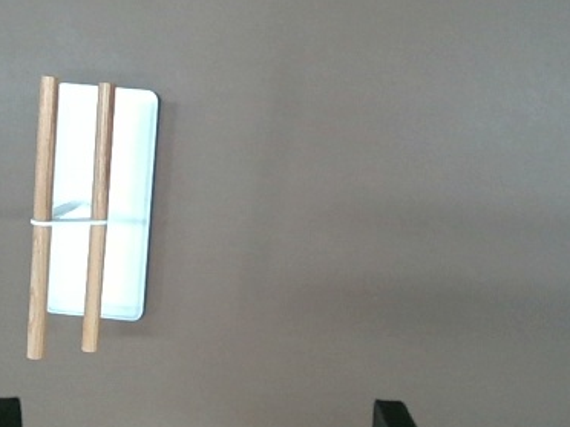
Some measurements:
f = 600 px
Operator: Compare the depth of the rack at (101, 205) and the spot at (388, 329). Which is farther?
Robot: I think the spot at (388, 329).
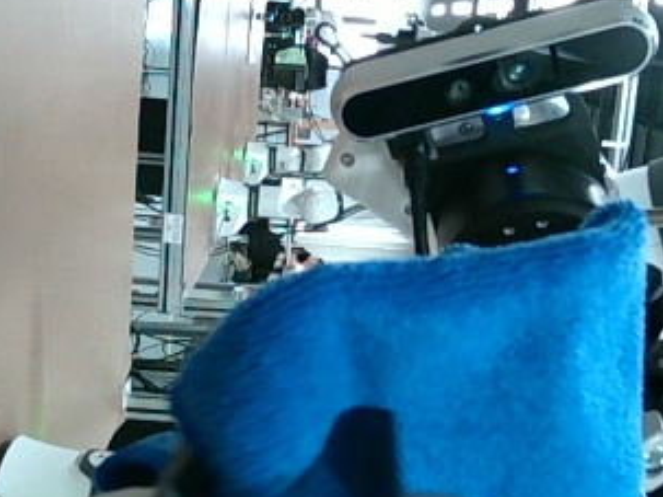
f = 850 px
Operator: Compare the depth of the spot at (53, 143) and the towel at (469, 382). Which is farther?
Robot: I think the spot at (53, 143).
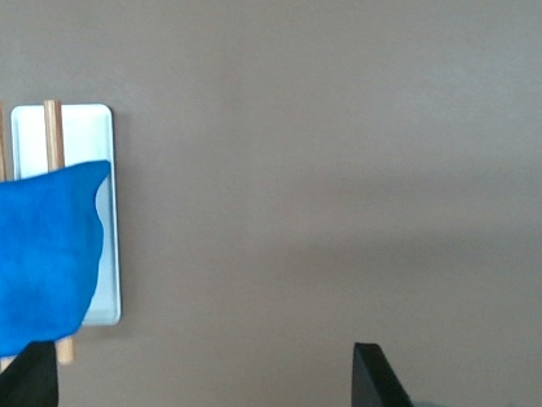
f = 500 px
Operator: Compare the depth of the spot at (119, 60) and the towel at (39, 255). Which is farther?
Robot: I think the spot at (119, 60).
